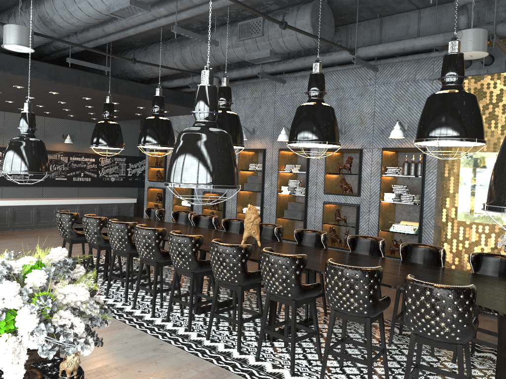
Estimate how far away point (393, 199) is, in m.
7.413
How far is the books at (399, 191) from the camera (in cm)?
736.7
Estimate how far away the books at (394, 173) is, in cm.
748.1
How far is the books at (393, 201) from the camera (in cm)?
747.8
